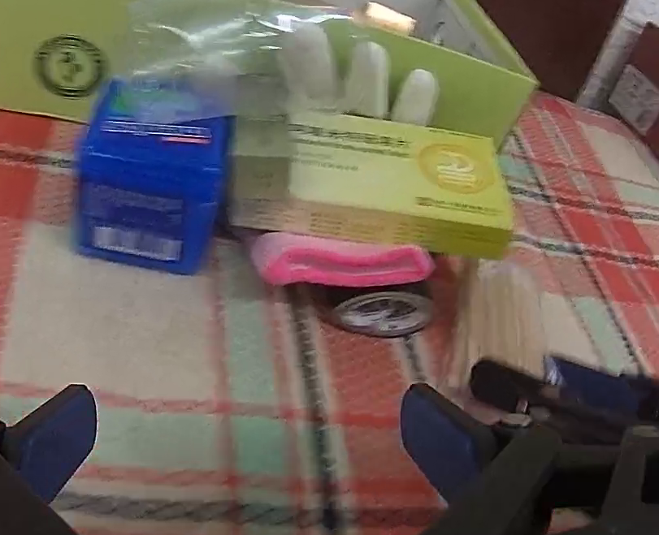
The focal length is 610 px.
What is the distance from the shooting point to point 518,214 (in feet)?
1.199

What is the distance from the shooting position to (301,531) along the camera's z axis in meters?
0.178

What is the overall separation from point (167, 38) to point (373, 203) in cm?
10.2

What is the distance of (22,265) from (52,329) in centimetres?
3.2

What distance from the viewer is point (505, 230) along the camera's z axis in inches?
9.55

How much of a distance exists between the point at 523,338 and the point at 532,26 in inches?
14.46

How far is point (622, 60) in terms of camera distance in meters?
0.574

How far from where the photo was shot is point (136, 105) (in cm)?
20.9

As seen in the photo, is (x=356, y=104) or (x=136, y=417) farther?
(x=356, y=104)

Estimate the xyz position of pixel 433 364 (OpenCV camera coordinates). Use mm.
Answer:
(44, 40, 250)

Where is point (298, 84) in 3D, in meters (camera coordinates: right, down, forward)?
(-0.013, -0.083, 0.264)

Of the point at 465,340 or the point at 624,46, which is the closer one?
the point at 465,340

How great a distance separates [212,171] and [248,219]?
4.2cm

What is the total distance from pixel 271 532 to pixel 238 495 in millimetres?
16

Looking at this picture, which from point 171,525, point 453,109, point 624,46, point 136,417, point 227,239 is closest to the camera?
point 171,525

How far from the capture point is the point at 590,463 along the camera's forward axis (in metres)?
0.086

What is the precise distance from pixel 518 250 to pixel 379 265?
0.474ft

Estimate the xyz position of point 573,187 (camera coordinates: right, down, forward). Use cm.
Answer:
(18.2, -5.7, 41.9)

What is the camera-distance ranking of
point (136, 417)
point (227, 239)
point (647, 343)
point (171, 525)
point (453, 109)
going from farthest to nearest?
point (647, 343) → point (453, 109) → point (227, 239) → point (136, 417) → point (171, 525)

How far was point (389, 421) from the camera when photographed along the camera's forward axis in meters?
0.221

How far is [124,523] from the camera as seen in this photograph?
6.21 inches

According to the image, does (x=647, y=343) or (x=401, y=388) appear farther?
(x=647, y=343)

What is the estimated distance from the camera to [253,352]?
22.1 centimetres
